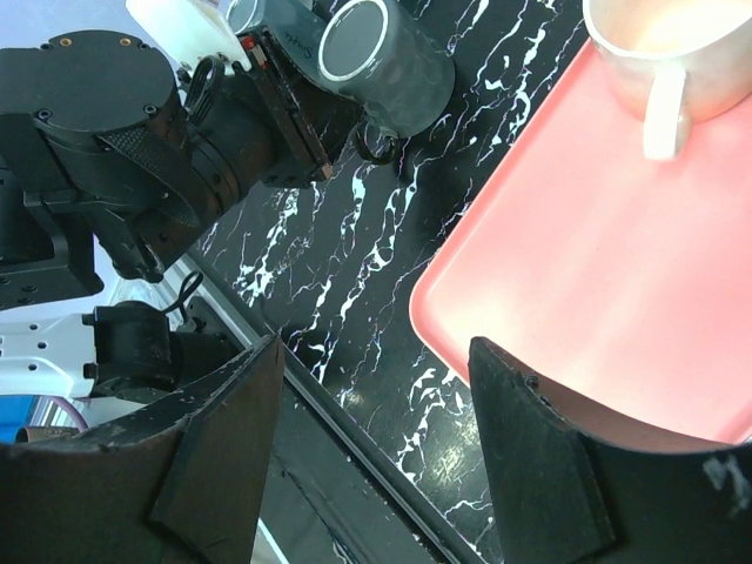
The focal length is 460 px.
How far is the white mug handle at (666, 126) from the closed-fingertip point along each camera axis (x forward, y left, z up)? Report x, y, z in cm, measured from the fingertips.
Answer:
7.2, -14.1, 9.7
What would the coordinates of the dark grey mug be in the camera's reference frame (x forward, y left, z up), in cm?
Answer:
33.8, 0.0, 16.6
